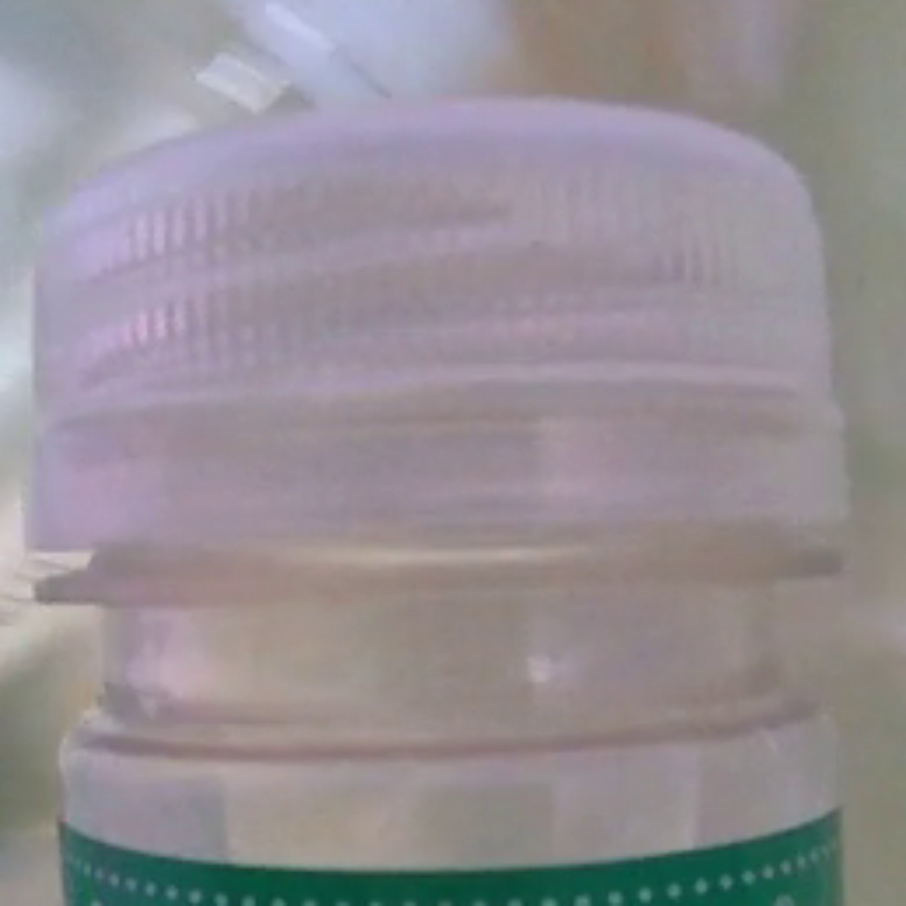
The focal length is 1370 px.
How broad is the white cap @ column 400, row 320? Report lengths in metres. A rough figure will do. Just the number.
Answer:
0.02
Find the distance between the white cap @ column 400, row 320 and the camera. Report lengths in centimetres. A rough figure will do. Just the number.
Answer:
7
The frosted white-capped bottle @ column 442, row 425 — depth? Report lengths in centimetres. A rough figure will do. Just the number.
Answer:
7
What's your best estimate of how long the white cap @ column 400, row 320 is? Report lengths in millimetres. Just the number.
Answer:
47
